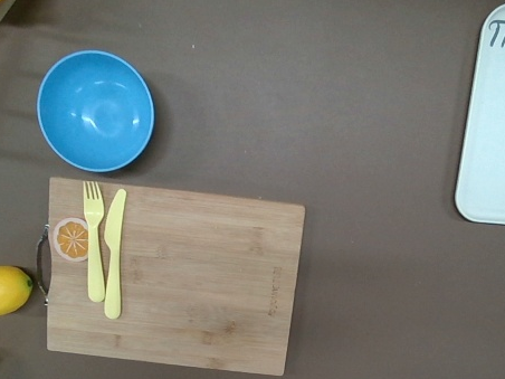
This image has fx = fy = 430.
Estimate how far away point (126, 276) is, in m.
0.575
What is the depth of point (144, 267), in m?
0.573
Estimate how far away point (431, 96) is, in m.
0.547
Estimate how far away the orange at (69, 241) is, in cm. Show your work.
Actual span ≈ 5.6 cm
Edge pixels: (69, 218), (69, 261)
Span in pixels = 261 - 218 = 43 px
Distance = focal length × actual span / span in pixels = 430 × 5.6 / 43 = 56.0 cm
